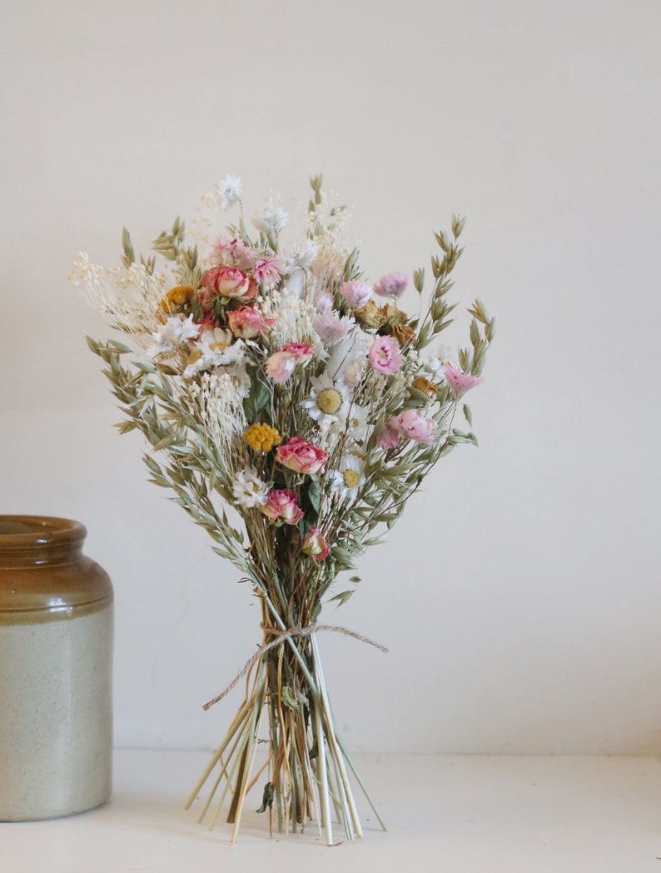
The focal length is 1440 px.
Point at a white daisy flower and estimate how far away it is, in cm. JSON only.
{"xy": [215, 351], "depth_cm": 86.4}
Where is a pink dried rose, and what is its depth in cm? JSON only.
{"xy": [300, 456], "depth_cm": 85.5}
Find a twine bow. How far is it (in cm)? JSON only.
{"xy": [279, 641], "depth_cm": 91.1}
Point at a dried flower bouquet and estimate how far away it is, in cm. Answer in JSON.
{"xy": [286, 449], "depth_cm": 85.8}
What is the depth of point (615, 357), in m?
1.079
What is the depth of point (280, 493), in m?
0.870
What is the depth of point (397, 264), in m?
1.070
